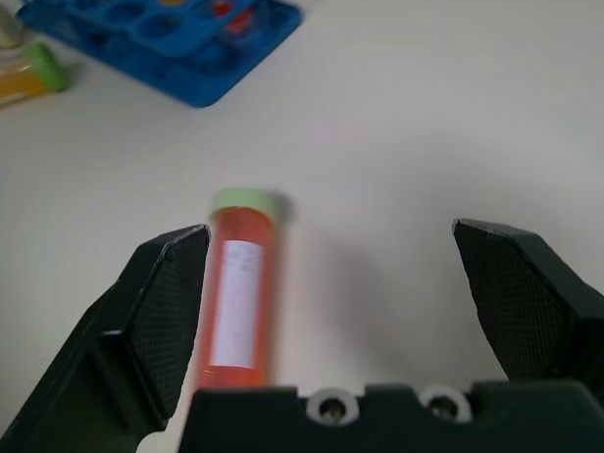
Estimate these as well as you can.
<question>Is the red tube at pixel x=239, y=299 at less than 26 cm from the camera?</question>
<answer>yes</answer>
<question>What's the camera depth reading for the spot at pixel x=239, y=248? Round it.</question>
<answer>18 cm</answer>
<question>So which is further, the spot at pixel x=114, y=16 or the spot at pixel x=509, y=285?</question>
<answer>the spot at pixel x=114, y=16</answer>
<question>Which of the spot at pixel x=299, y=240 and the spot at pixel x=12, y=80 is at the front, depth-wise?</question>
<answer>the spot at pixel x=299, y=240</answer>
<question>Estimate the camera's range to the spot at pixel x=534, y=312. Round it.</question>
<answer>7 cm</answer>
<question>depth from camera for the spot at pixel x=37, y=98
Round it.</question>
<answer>29 cm</answer>
